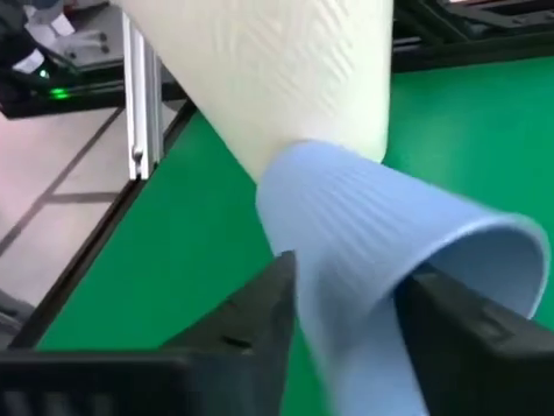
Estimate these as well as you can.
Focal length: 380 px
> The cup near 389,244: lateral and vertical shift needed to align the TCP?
Relative to where the gripper currently aims, the cup near 389,244 lies 0.008 meters right and 0.014 meters up.
